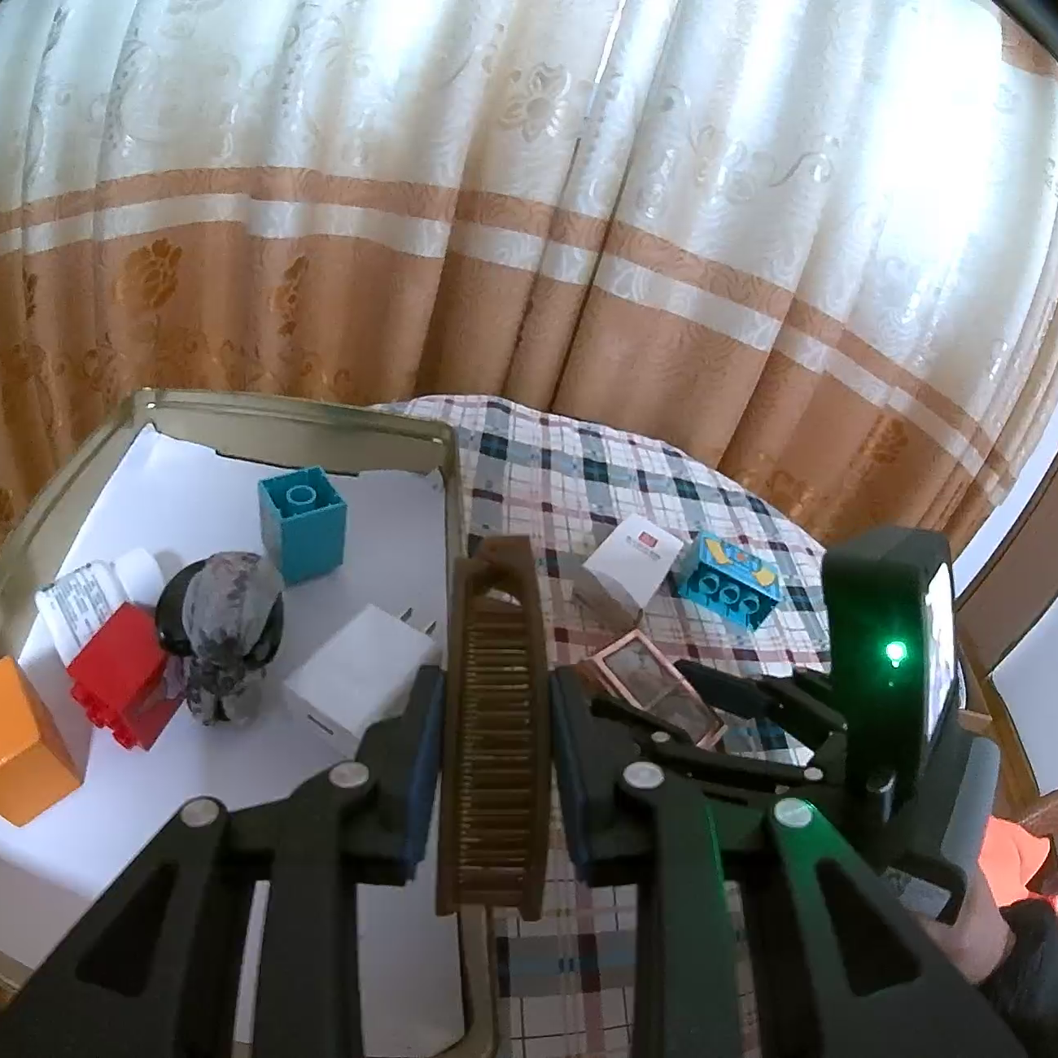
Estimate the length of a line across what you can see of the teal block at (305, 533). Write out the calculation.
Physical size: about 5.1 cm
Opposite edges: (293, 470), (315, 579)
Apparent size = sqrt((315 - 293)^2 + (579 - 470)^2) = 111 px
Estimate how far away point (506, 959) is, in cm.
13.5
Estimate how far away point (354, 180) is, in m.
0.369
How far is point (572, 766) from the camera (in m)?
0.082
